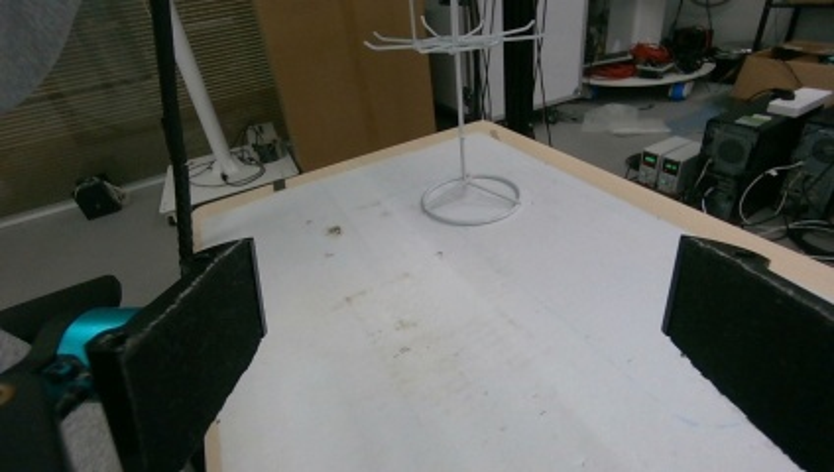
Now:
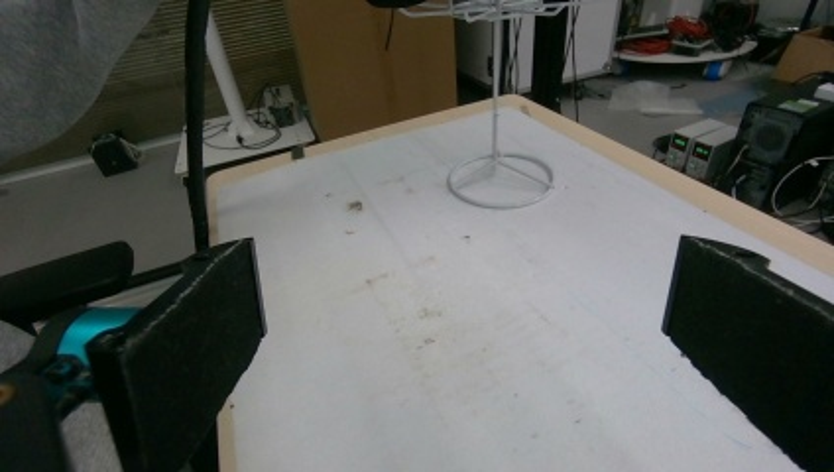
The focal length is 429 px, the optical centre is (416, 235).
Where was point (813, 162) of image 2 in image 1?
[772, 172]
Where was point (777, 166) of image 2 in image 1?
[741, 177]
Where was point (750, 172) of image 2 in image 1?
[717, 184]
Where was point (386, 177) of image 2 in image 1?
[363, 203]
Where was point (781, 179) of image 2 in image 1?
[746, 189]
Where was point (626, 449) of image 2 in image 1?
[587, 434]
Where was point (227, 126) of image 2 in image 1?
[211, 165]
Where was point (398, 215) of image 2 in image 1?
[375, 236]
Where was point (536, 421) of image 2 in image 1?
[504, 415]
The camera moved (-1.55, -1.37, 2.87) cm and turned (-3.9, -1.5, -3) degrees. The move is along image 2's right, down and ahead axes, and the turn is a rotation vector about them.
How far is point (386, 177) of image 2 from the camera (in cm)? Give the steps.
Match in image 1: (363, 203)
Lens distortion: small
With the camera's turn undone = (363, 203) rotated by (3.9, 1.5, 3) degrees = (377, 171)
Shift in x = 377 - 386 = -9 px, too small to triangulate
Depth by eye ≈ 60.2 cm
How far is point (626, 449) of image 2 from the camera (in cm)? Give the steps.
Match in image 1: (587, 434)
Lens distortion: small
With the camera's turn undone = (587, 434) rotated by (3.9, 1.5, 3) degrees = (585, 410)
Shift in x = 585 - 626 = -41 px
Pixels from centre = 585 - 416 = 169 px
Depth = (focal length * move right - pixels from centre * move ahead) / shift = (429 * (-1.55) - 169 * 2.87) / (-41) = (-664.95 - 485.03) / (-41) = -1149.98 / (-41) = 28.0 cm
